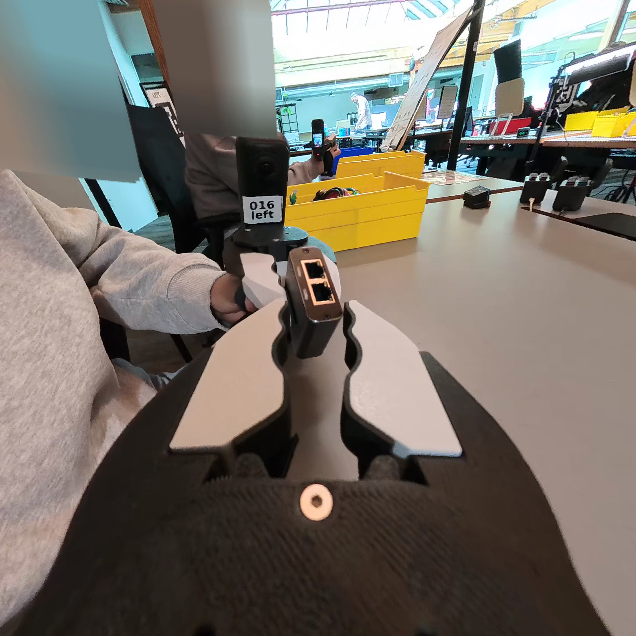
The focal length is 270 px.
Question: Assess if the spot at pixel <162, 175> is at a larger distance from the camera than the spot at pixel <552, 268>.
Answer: Yes.

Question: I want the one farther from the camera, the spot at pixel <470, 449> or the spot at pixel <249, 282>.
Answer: The spot at pixel <249, 282>.

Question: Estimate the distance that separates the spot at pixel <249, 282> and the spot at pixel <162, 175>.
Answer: ~44.3 in.

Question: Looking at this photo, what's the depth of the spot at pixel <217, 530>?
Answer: ~1.8 in.

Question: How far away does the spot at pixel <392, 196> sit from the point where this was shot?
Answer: ~18.9 in.

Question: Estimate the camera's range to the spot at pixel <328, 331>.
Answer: ~6.3 in.

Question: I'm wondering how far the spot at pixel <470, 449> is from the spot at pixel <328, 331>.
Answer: ~4.1 in.

